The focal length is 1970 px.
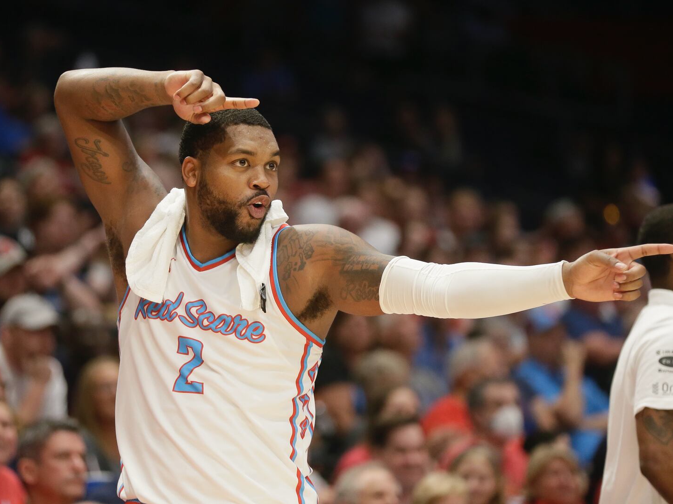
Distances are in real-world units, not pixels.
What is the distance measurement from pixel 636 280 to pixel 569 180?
69.6ft

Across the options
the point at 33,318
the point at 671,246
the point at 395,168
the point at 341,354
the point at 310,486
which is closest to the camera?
the point at 671,246

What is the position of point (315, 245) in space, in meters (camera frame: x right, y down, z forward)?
(-0.07, -0.02, 6.21)

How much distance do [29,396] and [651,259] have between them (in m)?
5.20

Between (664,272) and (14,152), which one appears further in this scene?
(14,152)

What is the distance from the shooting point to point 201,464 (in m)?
5.94

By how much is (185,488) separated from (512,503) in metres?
5.80

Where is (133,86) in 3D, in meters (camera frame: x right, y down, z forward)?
(-0.67, -0.55, 6.49)

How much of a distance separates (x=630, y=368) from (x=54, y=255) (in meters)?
7.30

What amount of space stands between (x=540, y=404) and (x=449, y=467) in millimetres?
3829

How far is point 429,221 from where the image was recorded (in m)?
20.7

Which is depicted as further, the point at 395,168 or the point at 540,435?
the point at 395,168

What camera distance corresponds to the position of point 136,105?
21.6ft

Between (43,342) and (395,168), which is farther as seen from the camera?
(395,168)

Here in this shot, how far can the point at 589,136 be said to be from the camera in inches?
1065

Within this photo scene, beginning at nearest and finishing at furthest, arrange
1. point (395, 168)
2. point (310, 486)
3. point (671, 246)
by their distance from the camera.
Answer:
point (671, 246) → point (310, 486) → point (395, 168)

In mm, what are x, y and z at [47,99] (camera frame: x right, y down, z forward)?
(-2642, -1401, 17993)

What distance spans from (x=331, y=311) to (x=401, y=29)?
788 inches

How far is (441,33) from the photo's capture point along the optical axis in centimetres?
2668

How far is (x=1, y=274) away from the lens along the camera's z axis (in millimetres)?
12151

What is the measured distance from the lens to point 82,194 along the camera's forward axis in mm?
16588

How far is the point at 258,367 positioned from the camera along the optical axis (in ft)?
20.1

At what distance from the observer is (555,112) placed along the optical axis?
27211mm
